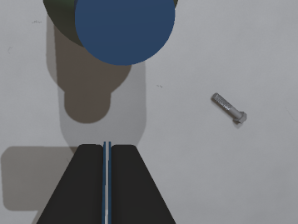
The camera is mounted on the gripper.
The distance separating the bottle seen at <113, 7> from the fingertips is 4.4 centimetres.
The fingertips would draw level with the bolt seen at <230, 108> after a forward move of 16.5 centimetres.
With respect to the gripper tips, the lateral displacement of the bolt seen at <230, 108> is 8.6 centimetres right.
